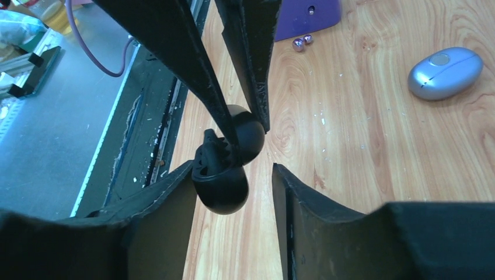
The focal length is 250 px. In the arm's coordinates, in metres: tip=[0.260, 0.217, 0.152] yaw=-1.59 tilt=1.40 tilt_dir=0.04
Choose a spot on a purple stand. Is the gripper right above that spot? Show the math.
Purple stand: pixel (297, 23)
Going straight down, the gripper lands at: (235, 168)
Gap right in the picture ≈ 0.048 m
Gap up in the picture ≈ 0.266 m
Picture right, in the arm's axes = (cos(yaw), sin(yaw)) = (cos(-1.59), sin(-1.59)) = (-0.019, -1.000)
Picture up, in the arm's axes = (-sin(yaw), cos(yaw)) = (1.000, -0.019)
Move = gap right * picture right + gap up * picture up = 0.048 * (-0.019, -1.000) + 0.266 * (1.000, -0.019) = (0.265, -0.053) m
Goal = tip + move = (0.260, 0.217) + (0.265, -0.053) = (0.525, 0.164) m
Distance to move = sqrt(0.265^2 + (-0.053)^2) = 0.270 m
Lined up (within 0.02 m)? 0.270 >= 0.02, so no
